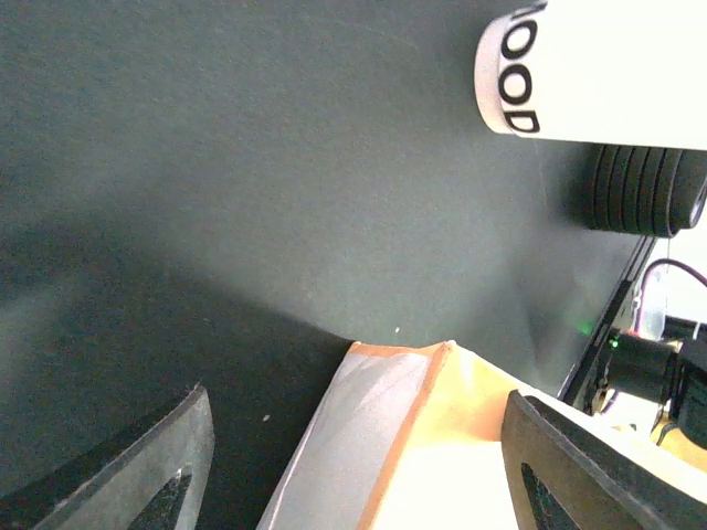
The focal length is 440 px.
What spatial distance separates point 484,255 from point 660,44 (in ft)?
0.44

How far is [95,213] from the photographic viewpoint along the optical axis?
114 mm

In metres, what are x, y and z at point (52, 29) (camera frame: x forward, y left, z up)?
(0.101, 0.071, 0.056)

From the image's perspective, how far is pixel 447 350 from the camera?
0.11 meters

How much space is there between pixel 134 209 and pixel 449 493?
11.1cm

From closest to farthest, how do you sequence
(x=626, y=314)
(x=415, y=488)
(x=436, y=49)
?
1. (x=415, y=488)
2. (x=436, y=49)
3. (x=626, y=314)

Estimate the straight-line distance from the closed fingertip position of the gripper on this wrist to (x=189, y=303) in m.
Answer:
0.07

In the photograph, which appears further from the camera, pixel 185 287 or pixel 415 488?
pixel 185 287

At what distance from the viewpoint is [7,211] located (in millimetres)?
101

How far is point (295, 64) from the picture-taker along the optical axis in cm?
14.9

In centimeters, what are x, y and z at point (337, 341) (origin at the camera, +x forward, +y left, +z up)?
(18.8, 0.8, -3.2)

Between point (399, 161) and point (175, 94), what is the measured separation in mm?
101

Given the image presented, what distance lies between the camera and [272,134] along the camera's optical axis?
0.483ft

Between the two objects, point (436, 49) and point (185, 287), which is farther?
point (436, 49)

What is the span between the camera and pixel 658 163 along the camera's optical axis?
1.074 ft

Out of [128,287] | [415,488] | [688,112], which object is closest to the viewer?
[415,488]

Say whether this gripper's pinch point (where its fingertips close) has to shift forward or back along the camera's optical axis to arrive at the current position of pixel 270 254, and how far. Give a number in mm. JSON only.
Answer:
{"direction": "forward", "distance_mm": 59}

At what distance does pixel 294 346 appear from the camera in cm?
17.1

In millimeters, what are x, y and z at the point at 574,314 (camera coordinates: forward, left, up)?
(408, -208, -44)

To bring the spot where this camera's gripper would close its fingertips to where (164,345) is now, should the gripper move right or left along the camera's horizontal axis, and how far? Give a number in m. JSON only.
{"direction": "left", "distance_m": 0.060}

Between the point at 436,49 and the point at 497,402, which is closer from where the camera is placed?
the point at 497,402

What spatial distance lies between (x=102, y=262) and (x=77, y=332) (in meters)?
0.02

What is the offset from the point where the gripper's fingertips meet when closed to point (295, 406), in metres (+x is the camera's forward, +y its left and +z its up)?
(0.081, 0.025, -0.024)

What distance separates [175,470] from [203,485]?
16 millimetres

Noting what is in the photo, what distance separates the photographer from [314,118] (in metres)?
0.16

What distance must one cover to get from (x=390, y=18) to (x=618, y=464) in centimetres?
17.4

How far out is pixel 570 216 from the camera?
35.5 centimetres
